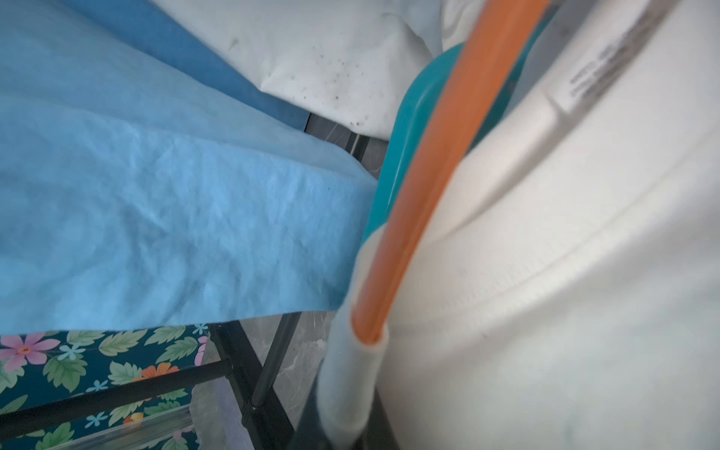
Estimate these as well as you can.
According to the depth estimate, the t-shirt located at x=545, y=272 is 0.08 meters from the camera.
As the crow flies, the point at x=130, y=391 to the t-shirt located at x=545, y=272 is 0.42 meters.
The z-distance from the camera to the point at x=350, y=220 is 0.21 meters.
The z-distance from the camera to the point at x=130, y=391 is 0.29 meters.
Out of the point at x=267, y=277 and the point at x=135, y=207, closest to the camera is the point at x=135, y=207.
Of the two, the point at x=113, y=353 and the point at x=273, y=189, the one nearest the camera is the point at x=273, y=189.
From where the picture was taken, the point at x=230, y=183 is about 0.15 meters away.
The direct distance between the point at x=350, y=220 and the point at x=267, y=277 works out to 0.08 meters.
